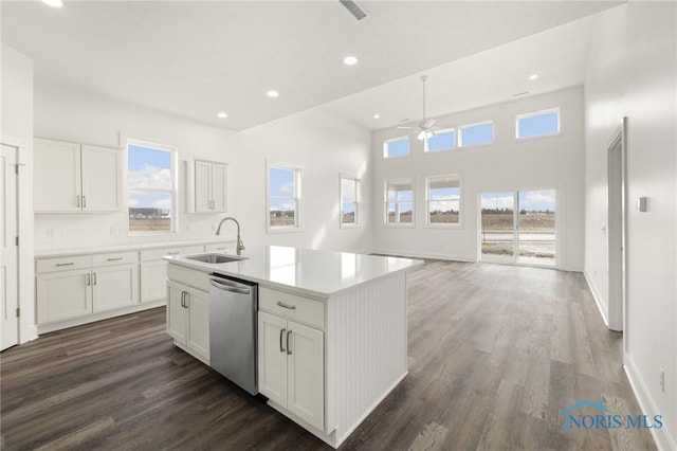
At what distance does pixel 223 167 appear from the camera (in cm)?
534

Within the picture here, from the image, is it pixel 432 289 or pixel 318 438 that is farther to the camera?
pixel 432 289

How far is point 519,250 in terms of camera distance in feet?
23.7

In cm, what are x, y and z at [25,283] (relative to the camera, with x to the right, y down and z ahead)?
(-324, 60, 306)

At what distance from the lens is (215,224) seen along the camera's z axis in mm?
5492

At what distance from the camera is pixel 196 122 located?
5129 millimetres

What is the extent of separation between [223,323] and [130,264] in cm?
253

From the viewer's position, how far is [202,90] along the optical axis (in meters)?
3.87

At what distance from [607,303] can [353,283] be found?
137 inches

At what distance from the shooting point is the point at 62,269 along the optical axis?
3.36 meters

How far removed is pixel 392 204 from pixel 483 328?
247 inches

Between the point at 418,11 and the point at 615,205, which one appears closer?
the point at 418,11

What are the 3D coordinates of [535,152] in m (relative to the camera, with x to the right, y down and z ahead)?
(4.60, -1.69, 6.90)

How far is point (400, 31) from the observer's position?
266 cm

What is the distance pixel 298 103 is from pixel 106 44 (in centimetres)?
223

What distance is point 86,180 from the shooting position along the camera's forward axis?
374cm

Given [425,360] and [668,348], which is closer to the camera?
[668,348]

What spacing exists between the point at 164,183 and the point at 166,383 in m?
3.55

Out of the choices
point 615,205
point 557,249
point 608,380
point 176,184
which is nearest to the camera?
point 608,380

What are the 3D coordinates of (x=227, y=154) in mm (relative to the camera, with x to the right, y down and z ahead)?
(-2117, -1367, 5664)

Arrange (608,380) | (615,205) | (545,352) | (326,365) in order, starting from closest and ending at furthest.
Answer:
(326,365), (608,380), (545,352), (615,205)

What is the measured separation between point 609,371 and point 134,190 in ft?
19.6

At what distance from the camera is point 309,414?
168cm
